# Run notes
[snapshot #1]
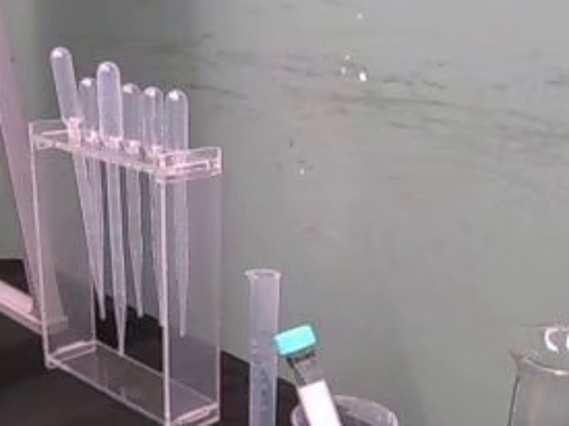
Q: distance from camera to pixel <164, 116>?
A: 0.505 metres
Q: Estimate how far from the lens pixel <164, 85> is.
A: 1.108 metres
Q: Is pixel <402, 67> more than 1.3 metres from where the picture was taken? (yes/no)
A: no
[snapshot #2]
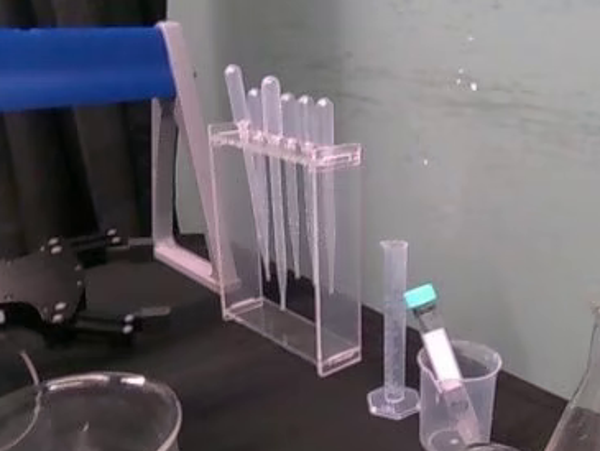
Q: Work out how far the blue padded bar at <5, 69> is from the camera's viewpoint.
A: 0.601 metres
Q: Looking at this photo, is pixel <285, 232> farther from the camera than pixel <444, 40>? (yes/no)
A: no
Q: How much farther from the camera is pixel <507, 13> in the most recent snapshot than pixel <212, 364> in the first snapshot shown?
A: 0.224 metres
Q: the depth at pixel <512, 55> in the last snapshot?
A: 0.771 metres
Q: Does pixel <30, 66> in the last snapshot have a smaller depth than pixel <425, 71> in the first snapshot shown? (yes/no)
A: yes
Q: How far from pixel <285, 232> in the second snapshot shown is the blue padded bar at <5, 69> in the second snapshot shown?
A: 0.277 metres
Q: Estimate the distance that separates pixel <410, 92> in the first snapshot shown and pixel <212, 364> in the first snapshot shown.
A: 0.393 metres
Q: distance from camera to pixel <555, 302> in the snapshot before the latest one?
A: 0.739 metres
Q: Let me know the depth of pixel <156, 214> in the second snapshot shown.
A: 0.809 metres
